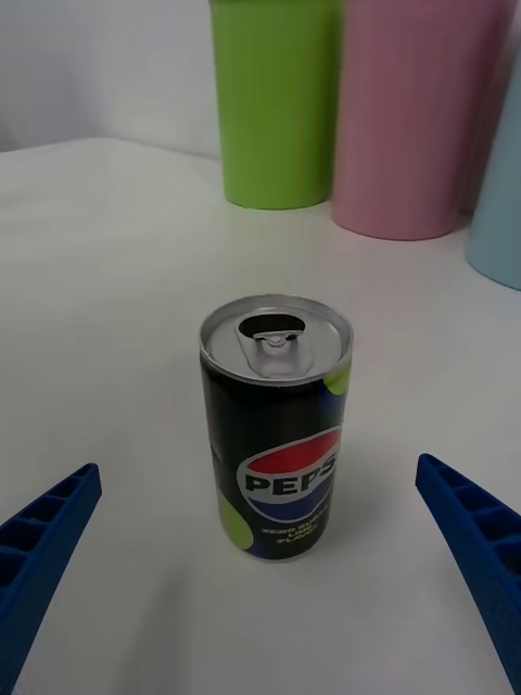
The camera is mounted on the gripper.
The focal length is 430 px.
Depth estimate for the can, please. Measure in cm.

The z-distance from the camera to the can is 13.4 cm.

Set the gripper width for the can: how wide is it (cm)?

The real-world width of the can is close to 4.8 cm.

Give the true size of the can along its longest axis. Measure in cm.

The object referred to as the can is roughly 11.2 cm long.

